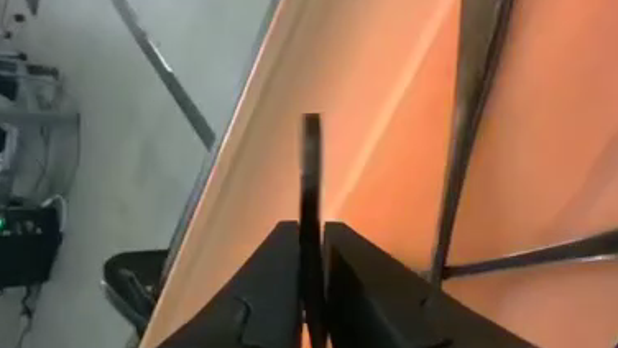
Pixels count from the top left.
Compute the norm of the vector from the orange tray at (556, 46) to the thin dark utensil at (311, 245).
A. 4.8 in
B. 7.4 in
A
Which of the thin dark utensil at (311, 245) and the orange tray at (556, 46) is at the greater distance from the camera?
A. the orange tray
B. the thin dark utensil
A
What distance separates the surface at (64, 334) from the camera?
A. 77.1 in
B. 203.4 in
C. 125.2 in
C
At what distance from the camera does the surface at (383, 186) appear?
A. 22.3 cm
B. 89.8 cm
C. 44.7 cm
A
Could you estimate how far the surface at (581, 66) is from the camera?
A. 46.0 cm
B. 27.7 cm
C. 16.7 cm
C
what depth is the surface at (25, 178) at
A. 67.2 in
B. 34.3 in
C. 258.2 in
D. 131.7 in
D
